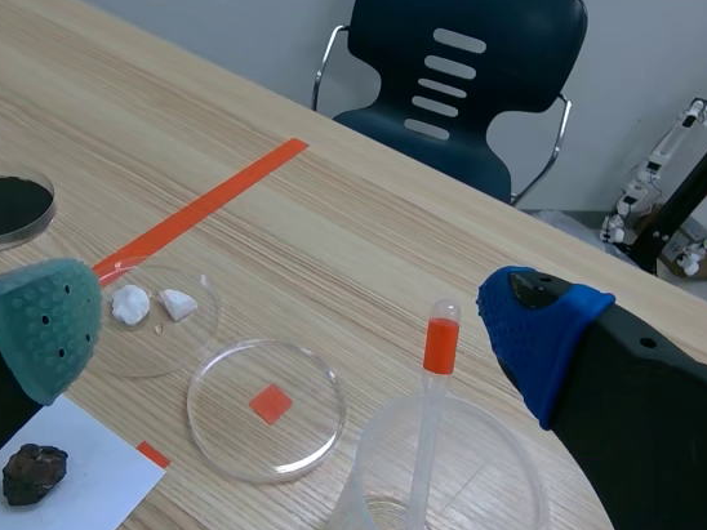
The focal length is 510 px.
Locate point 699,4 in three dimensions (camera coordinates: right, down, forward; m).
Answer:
(0.884, -0.666, 1.305)

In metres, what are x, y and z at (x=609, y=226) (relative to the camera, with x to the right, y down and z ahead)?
(0.867, -0.131, 1.726)

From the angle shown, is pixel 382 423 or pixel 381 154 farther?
pixel 381 154

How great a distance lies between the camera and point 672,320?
17.65 inches

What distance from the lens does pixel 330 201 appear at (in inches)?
17.87

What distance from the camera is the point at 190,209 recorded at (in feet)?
1.32

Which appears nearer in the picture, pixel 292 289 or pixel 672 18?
pixel 292 289

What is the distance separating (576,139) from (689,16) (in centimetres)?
41.0

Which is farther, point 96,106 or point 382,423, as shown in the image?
point 96,106

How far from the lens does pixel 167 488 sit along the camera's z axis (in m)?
0.25

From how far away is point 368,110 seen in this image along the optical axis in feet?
3.95

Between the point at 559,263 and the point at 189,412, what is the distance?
13.78 inches

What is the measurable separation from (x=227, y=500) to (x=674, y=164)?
1.76 m

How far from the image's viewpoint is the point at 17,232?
1.095 ft

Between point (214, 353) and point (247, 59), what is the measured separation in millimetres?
1224

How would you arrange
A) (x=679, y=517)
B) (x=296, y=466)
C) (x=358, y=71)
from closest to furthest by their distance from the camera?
(x=679, y=517), (x=296, y=466), (x=358, y=71)

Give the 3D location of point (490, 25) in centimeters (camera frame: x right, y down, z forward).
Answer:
(27.0, -47.3, 100.1)

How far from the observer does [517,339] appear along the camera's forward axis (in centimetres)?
10.4

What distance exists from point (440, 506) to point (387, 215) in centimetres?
25.6

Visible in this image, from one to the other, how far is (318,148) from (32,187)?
255 mm

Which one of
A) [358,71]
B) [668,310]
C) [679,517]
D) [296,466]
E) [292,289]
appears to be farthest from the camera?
[358,71]

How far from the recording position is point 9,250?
0.33 m

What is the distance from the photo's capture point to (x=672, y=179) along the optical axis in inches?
64.15
